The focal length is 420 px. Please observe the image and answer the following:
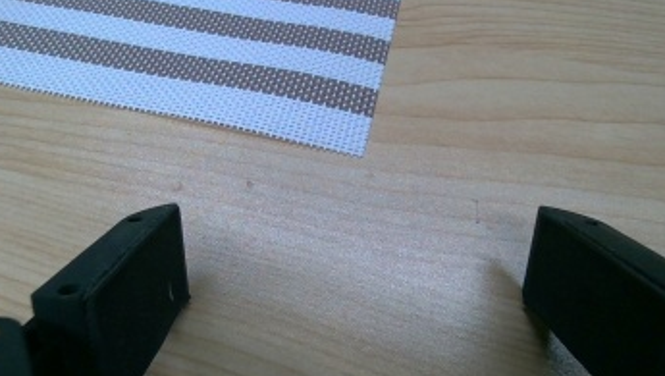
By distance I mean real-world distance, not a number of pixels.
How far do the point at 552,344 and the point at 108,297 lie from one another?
0.093 meters

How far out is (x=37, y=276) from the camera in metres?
0.100

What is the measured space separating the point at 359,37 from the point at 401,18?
1.9 centimetres

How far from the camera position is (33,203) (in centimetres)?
11.0

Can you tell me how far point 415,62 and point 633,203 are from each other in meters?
0.075

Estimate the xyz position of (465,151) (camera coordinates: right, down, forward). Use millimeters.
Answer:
(38, -11, 123)

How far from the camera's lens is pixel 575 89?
0.136 metres

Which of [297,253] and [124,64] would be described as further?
[124,64]

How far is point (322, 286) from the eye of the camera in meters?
0.101

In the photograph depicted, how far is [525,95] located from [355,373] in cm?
9.9

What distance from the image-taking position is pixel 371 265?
104 millimetres

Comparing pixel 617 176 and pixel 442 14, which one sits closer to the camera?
pixel 617 176

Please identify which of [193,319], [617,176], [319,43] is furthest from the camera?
[319,43]

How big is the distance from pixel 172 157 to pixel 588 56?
5.46 inches

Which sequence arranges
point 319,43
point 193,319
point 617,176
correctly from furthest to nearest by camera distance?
point 319,43, point 617,176, point 193,319

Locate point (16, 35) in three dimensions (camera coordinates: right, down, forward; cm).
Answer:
(-10.9, -5.2, 14.1)

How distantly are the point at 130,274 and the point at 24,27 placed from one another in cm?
12.9

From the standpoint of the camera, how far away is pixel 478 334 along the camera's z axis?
97mm

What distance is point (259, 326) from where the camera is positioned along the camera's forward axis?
96mm

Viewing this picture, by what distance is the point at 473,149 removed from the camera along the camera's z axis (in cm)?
12.3

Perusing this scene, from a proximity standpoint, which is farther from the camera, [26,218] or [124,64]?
[124,64]

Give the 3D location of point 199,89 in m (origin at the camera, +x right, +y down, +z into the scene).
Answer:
(-0.042, -0.031, 0.131)

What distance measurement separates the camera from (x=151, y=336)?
7.1 centimetres
